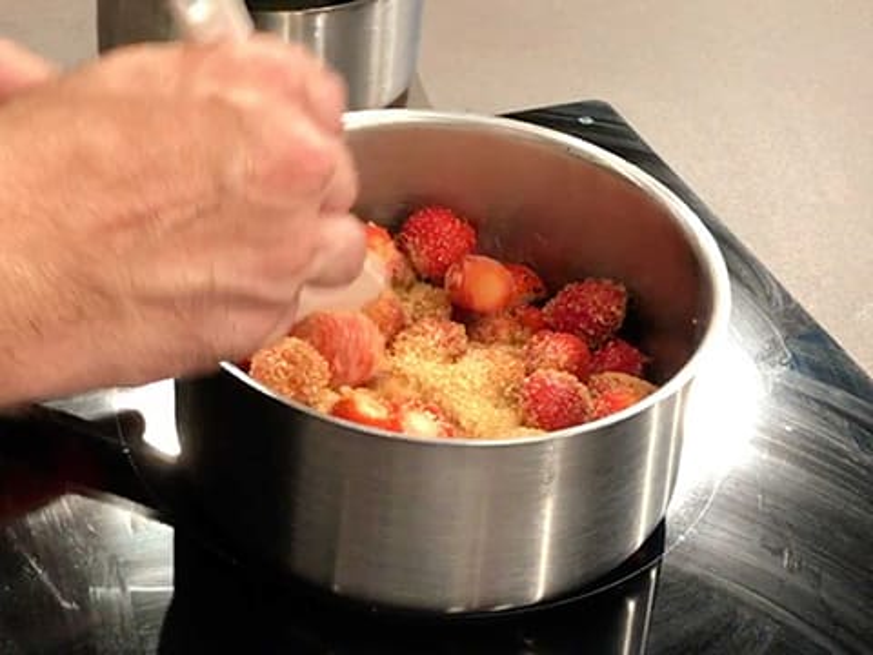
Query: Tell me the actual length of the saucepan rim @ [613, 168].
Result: roughly 17.9 centimetres
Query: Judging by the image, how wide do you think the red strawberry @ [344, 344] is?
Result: roughly 3.0 centimetres
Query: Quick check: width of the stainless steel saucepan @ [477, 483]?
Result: roughly 16.8 centimetres
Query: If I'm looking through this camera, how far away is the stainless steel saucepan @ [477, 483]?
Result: roughly 74.4 centimetres
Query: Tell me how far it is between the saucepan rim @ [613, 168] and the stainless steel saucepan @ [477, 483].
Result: roughly 17.3 centimetres
